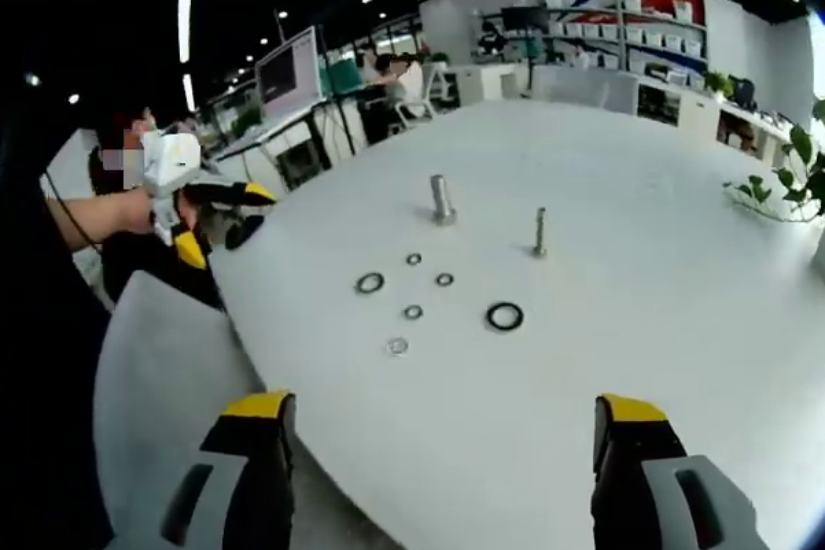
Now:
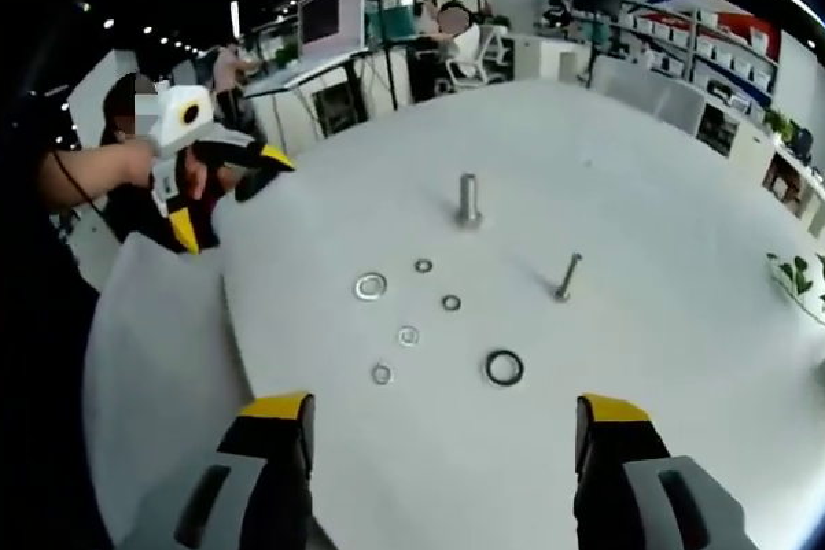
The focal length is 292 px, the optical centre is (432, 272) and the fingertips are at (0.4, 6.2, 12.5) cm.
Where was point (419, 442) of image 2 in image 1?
[440, 398]
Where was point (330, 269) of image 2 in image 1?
[328, 278]
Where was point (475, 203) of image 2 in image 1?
[448, 201]
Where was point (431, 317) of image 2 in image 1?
[429, 294]
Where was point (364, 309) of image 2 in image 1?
[367, 301]
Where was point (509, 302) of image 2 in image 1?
[496, 268]
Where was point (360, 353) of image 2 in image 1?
[371, 334]
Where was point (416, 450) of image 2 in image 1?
[439, 406]
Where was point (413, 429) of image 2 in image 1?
[433, 388]
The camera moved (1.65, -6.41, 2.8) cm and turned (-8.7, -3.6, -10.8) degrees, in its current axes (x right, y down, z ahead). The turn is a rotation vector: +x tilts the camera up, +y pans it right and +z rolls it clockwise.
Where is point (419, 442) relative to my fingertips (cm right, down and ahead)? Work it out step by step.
Same point in image 1: (440, 398)
Lens distortion: too large to triangulate
Depth by eye ≈ 19.6 cm
Right of the camera ≈ -1.0 cm
Down from the camera ≈ 13.1 cm
From the fingertips = (right, down, depth) - fingertips = (-1.0, 13.1, 19.6) - (0.4, 6.2, 12.5) = (-1.4, 6.9, 7.1) cm
Is that point where the fingertips would close? no
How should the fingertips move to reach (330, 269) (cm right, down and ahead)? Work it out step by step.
Same point in image 1: (328, 278)
Lens distortion: small
Corrected for the turn = (328, 278) rotated by (8.7, 3.6, 10.8) degrees = (352, 216)
Parallax in y = 216 - 269 = -53 px
Pixels from centre = 216 - 272 = -56 px
Depth = (focal length × move down - pixels from centre × move ahead) / parallax = (292 × (-6.41) - (-56) × 2.8) / (-53) = (-1871.72 - (-156.8)) / (-53) = -1714.92 / (-53) = 32.4 cm
Right of the camera ≈ -11.8 cm
Down from the camera ≈ -0.3 cm
From the fingertips = (right, down, depth) - fingertips = (-11.8, -0.3, 32.4) - (0.4, 6.2, 12.5) = (-12.2, -6.5, 19.9) cm
Is that point where the fingertips would close? no
